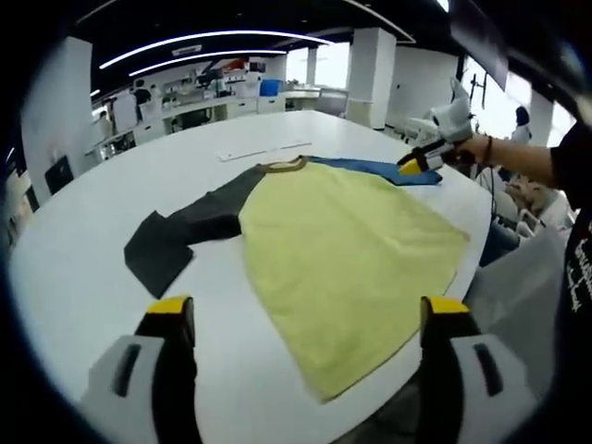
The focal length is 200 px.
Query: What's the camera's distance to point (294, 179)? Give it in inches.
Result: approx. 15.8 in
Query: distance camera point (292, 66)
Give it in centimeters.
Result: approx. 499.2 cm
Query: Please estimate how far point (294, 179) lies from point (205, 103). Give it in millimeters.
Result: approx. 2590 mm
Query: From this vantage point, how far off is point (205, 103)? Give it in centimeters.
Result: approx. 205.7 cm
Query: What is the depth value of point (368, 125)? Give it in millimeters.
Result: approx. 3658 mm
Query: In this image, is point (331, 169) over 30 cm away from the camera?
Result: yes
